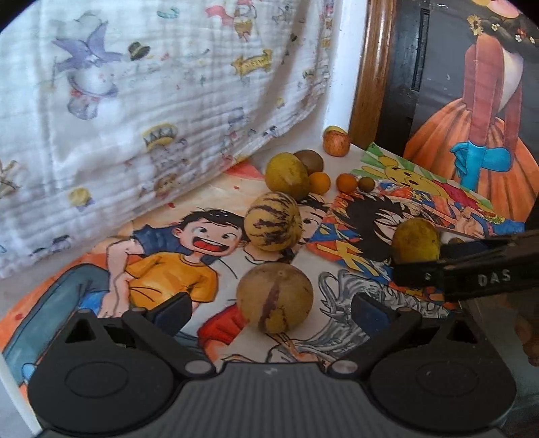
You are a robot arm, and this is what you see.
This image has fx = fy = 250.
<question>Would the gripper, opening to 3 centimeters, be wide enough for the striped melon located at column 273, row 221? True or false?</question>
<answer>false</answer>
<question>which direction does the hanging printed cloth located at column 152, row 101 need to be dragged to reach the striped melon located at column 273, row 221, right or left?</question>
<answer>right</answer>
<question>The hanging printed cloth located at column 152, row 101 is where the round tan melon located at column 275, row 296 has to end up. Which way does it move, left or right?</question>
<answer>left</answer>
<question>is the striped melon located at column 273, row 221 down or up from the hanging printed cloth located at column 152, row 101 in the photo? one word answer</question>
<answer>down</answer>
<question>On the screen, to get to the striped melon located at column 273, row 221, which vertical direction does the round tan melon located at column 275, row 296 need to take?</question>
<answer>up</answer>
